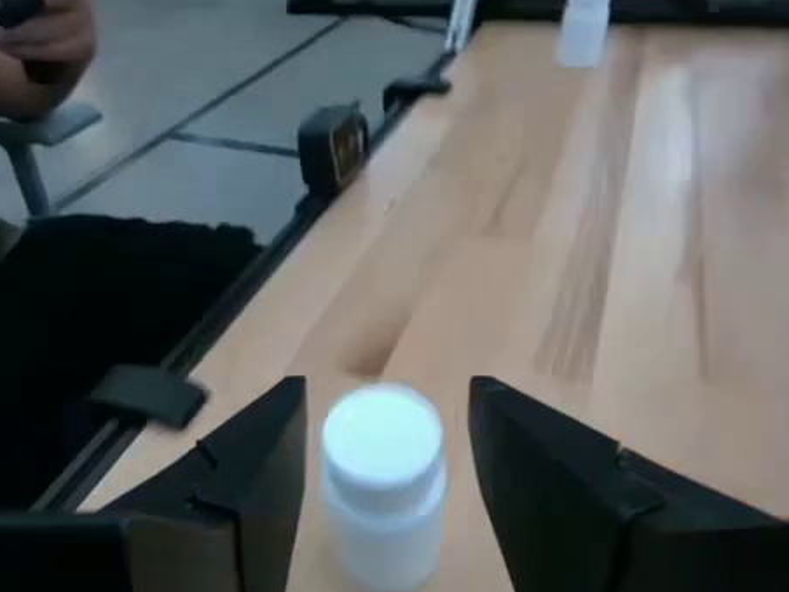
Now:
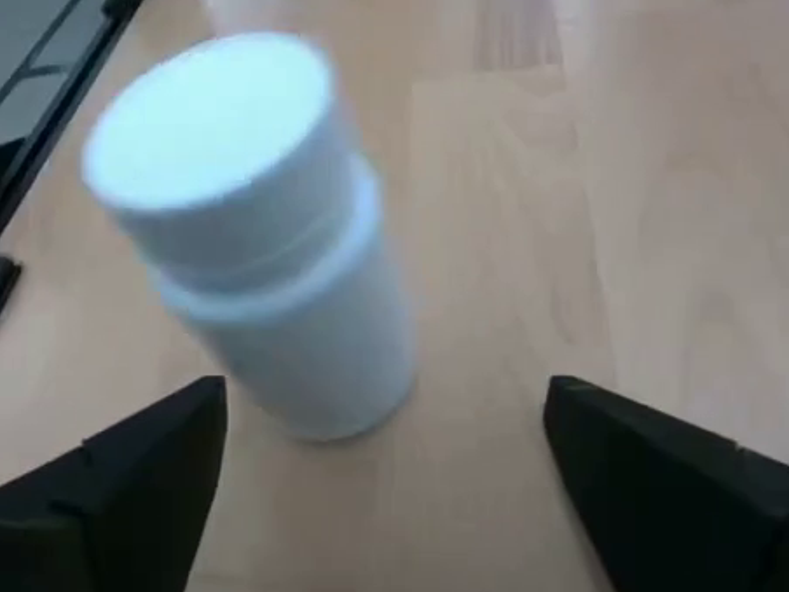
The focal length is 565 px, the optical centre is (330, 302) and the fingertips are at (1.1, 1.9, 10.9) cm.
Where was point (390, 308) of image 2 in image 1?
[430, 540]
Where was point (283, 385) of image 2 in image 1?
[364, 559]
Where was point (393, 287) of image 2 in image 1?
[435, 530]
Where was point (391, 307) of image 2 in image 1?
[430, 540]
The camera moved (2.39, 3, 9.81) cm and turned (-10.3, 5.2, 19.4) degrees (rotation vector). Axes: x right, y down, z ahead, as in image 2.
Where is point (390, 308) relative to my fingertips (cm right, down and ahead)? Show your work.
In image 1: (430, 540)
Lens distortion: small
Without the rotation = (430, 540) rotated by (10.3, -5.2, -19.4) degrees = (427, 392)
Disparity in y = 392 - 308 = 84 px
Pixels from centre = 392 - 302 = 90 px
Depth = (focal length * move down - pixels from centre * move ahead) / disparity = (565 * 3 - 90 * 9.81) / 84 = (1695 - 882.9) / 84 = 812.1 / 84 = 9.7 cm
Right of the camera = (x - centre x) * depth / focal length = (390 - 330) * 9.7 / 565 = 1.0 cm
Down from the camera = (y - centre y) * depth / focal length = (308 - 302) * 9.7 / 565 = 0.1 cm
Offset = (right, down, depth) - fingertips = (1.0, 0.1, 9.7) - (1.1, 1.9, 10.9) = (-0.1, -1.8, -1.2) cm
Between the fingers? no
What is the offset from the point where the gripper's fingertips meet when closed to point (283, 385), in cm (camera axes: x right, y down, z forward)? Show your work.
In image 1: (364, 559)
Lens distortion: small
Without the rotation = (364, 559) rotated by (10.3, -5.2, -19.4) degrees = (375, 430)
Disparity in x = 375 - 283 = 92 px
Pixels from centre = 375 - 330 = 45 px
Depth = (focal length * move right - pixels from centre * move ahead) / disparity = (565 * 2.39 - 45 * 9.81) / 92 = (1350.35 - 441.45) / 92 = 908.9 / 92 = 9.9 cm
Right of the camera = (x - centre x) * depth / focal length = (283 - 330) * 9.9 / 565 = -0.8 cm
Down from the camera = (y - centre y) * depth / focal length = (385 - 302) * 9.9 / 565 = 1.5 cm
Offset = (right, down, depth) - fingertips = (-0.8, 1.5, 9.9) - (1.1, 1.9, 10.9) = (-1.9, -0.4, -1.0) cm
Between the fingers? yes
